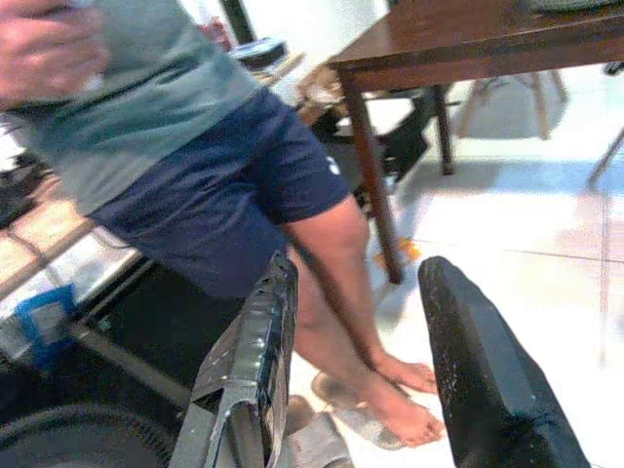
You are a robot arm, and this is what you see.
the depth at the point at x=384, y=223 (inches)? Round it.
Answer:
40 inches
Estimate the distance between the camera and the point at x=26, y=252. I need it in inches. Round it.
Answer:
20 inches
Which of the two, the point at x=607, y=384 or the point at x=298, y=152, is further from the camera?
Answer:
the point at x=607, y=384
